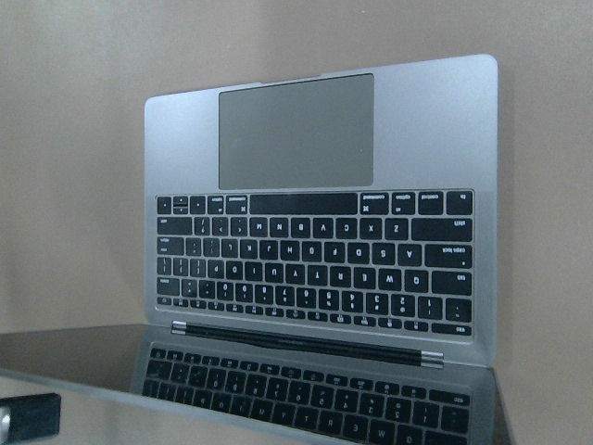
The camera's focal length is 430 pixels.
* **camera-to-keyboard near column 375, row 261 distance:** 32.0 cm
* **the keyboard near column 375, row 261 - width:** 10.5 cm
